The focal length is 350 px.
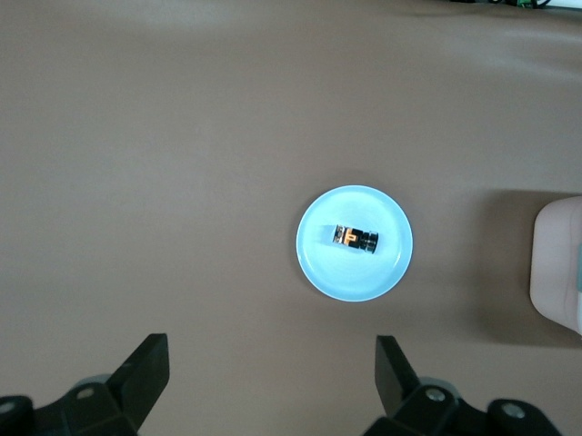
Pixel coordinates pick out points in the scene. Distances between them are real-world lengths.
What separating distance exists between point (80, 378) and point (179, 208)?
1.067ft

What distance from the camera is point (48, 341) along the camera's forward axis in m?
0.575

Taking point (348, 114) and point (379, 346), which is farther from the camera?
point (348, 114)

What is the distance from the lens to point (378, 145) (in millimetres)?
580

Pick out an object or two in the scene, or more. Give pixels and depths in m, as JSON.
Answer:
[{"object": "switch", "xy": [355, 238], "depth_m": 0.545}, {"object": "plate", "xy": [327, 273], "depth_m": 0.575}]

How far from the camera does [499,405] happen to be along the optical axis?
3.90 inches

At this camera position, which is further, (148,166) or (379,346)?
(148,166)

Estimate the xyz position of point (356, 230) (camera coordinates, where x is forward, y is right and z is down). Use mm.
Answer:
(551, 98, 13)

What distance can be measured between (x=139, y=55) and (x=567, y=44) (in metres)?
0.708

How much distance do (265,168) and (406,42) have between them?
12.34 inches

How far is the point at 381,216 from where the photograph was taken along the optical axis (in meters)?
0.572

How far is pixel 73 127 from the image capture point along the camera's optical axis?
57.4 centimetres

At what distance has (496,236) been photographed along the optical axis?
582mm

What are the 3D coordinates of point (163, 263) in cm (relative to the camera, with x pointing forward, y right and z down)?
(57.7, -21.4, 6.9)

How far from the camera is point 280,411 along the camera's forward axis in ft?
1.902

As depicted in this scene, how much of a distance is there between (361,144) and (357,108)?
6.0 cm

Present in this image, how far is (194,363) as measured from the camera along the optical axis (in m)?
0.578
